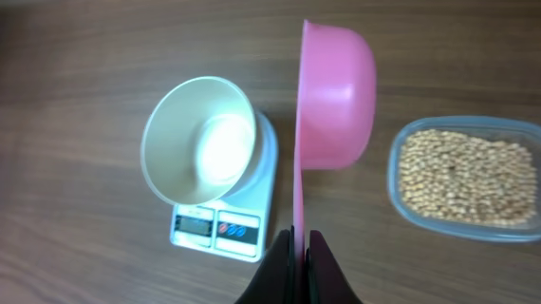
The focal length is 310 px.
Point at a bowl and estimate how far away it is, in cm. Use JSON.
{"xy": [492, 128], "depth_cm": 31.6}
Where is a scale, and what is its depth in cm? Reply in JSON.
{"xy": [220, 227], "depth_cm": 43.6}
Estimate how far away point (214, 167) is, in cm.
43.9
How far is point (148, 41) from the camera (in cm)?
60.7
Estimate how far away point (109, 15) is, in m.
0.668
